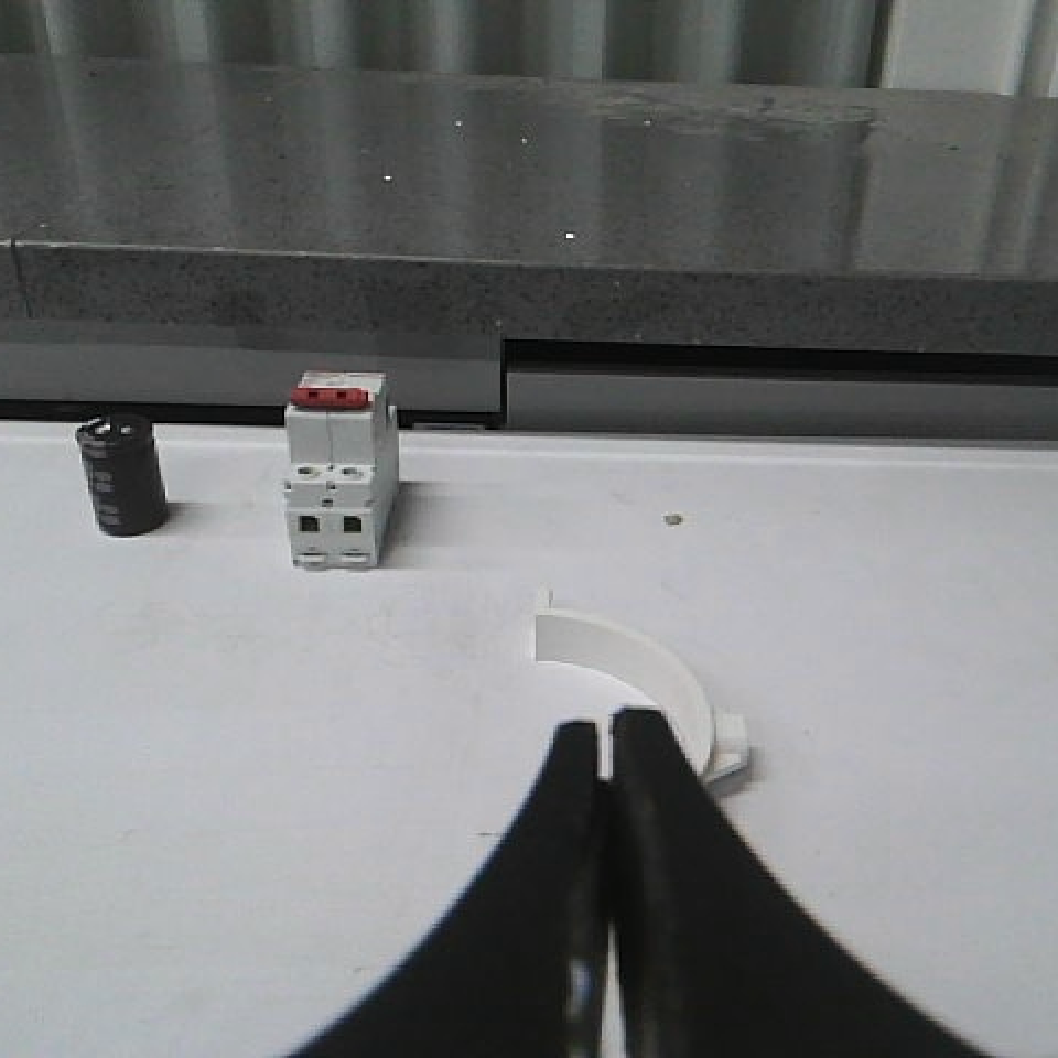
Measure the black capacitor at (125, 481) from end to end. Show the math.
Actual size ≈ 5.3 cm
Edges: (109, 414), (138, 534)
Size in pixels = √((138 - 109)² + (534 - 414)²) = 123 px
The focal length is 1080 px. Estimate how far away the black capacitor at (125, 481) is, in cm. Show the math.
Depth = focal length · actual size / size in pixels = 1080 · 5.3 / 123 = 46.5 cm
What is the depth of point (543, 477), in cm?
54.0
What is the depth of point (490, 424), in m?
0.59
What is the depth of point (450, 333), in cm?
54.1
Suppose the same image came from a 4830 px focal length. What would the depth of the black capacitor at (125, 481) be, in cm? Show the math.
Depth = focal length · actual size / size in pixels = 4830 · 5.3 / 123 = 208.1 cm
